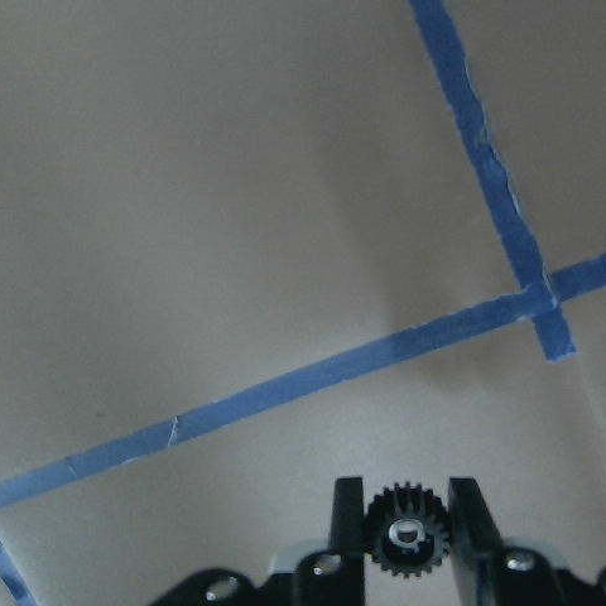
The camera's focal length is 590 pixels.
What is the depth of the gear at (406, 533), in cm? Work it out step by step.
Physical size ~ 2.1 cm
Edge pixels: (402, 488), (411, 573)
Size in the image = sqrt((411 - 402)**2 + (573 - 488)**2) = 85 px
Distance from the camera = focal length * physical size / size in the image = 590 * 2.1 / 85 = 14.6 cm
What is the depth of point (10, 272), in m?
0.213
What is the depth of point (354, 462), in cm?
20.9
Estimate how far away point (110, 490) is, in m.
0.228
